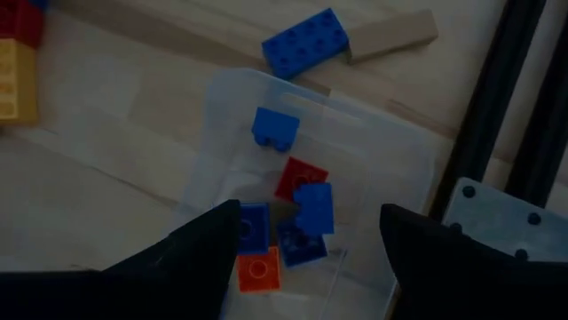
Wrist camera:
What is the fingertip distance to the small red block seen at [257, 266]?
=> Approx. 125 millimeters
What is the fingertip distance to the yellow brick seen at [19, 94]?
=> Approx. 257 millimeters
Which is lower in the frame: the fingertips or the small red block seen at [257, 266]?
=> The small red block seen at [257, 266]
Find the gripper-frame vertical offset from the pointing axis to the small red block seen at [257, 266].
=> Down by 93 millimeters
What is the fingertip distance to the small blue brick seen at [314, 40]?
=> Approx. 166 millimeters
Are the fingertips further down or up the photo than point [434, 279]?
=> Up
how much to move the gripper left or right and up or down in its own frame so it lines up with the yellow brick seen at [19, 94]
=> Left by 220 millimeters and up by 26 millimeters
